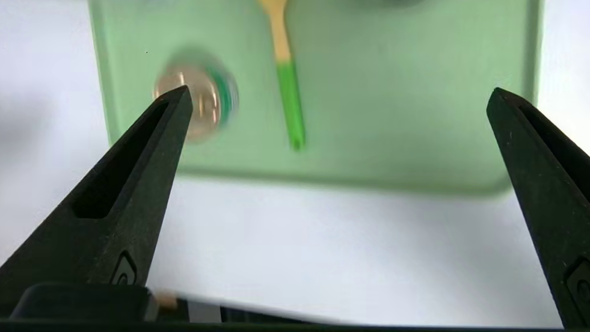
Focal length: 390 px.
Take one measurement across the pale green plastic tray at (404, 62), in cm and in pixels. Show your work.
Real size ~ 39.0 cm
Opposite edges: (95, 46), (538, 46)
Apparent size = 538 - 95 = 443 px
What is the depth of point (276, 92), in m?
0.338
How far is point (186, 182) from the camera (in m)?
0.391
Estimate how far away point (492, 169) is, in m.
0.296
